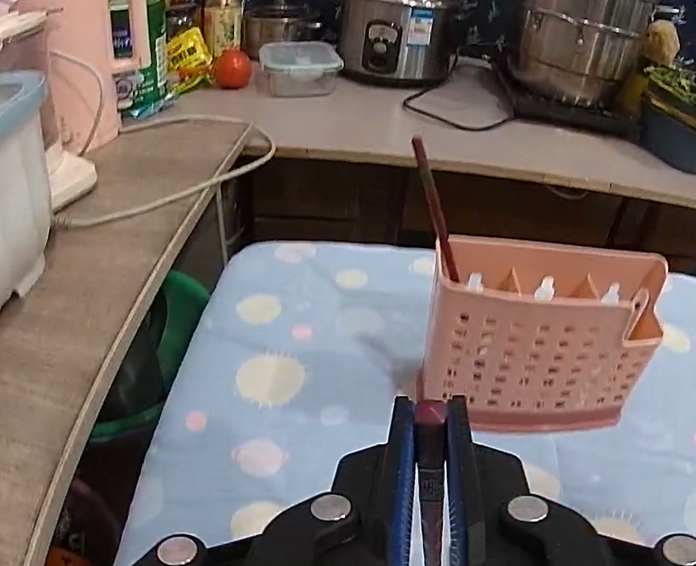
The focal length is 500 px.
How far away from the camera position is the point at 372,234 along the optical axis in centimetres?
95.8

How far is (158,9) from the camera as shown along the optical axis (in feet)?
2.315

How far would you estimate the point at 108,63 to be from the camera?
0.613 meters

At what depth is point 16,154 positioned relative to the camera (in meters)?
0.332

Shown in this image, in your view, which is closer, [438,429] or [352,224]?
[438,429]

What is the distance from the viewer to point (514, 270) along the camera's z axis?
370mm

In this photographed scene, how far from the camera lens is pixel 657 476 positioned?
344mm

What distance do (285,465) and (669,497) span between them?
0.317 meters

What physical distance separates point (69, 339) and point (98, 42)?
43.9 centimetres

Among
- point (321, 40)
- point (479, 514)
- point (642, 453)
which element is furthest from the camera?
point (321, 40)

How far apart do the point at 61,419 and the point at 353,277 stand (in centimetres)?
34.1

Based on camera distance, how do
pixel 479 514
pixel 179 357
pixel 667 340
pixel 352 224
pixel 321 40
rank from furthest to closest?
1. pixel 321 40
2. pixel 352 224
3. pixel 179 357
4. pixel 667 340
5. pixel 479 514

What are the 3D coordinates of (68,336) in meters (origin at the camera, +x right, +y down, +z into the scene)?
(-0.239, 0.044, 0.376)

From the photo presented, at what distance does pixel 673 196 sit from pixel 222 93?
84.7 centimetres

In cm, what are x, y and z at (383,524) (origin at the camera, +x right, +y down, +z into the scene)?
(0.5, 3.9, 7.4)

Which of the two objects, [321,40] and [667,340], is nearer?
[667,340]

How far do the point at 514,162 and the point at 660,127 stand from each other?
348mm

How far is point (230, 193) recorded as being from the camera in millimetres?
883

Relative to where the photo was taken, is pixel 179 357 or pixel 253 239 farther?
pixel 253 239

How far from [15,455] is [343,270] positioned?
0.388 metres

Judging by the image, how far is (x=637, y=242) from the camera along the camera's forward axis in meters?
0.912

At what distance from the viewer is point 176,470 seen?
14.25 inches

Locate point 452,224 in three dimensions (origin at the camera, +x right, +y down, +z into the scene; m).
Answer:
(0.190, -0.108, 0.901)
